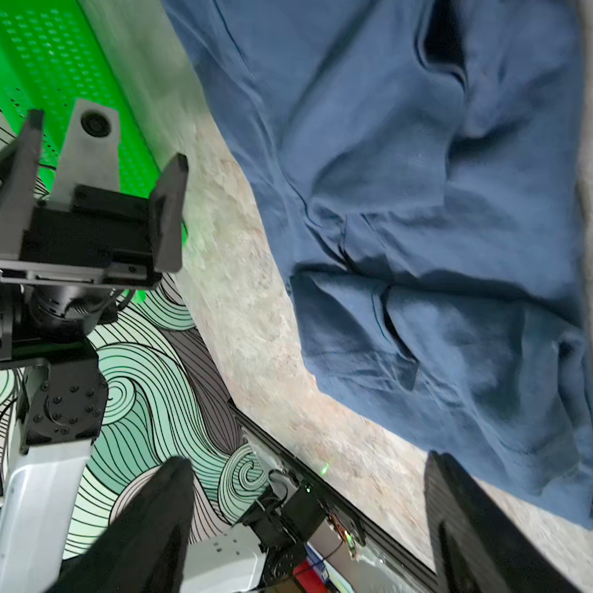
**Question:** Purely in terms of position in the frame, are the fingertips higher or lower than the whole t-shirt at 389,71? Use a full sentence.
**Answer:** In the frame, the fingertips appear lower than the whole t-shirt at 389,71.

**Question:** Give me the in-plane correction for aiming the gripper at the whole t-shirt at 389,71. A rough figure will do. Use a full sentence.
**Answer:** Relative to where the gripper currently aims, the whole t-shirt at 389,71 lies 36 millimeters right and 90 millimeters up.

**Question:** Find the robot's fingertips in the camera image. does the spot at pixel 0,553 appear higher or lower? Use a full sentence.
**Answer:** In the camera image, the spot at pixel 0,553 appears lower than the robot's fingertips.

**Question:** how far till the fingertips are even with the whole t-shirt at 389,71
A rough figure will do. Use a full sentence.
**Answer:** The whole t-shirt at 389,71 lies ahead of the gripper tips, along the gripper axis, by 110 millimeters.

